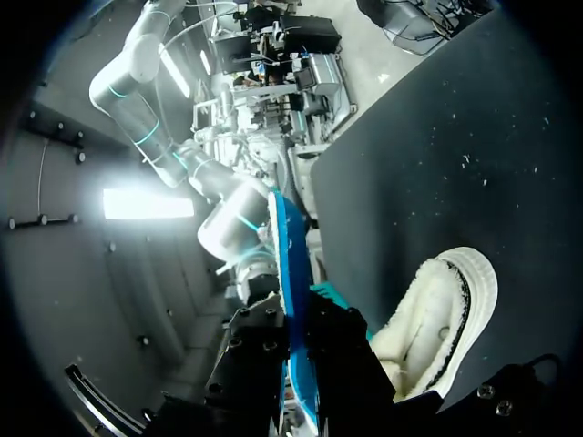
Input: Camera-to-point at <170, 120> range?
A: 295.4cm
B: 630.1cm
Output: A
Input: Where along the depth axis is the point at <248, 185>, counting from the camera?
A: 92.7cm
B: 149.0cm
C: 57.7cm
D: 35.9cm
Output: D
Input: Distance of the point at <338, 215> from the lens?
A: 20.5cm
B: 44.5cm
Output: B
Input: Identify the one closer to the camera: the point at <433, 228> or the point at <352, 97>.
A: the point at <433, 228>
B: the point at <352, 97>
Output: A
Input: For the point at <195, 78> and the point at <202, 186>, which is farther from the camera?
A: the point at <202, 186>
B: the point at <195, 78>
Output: B
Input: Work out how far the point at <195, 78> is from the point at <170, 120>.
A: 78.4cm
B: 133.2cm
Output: B
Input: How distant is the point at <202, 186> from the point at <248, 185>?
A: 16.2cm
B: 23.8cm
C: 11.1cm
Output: A
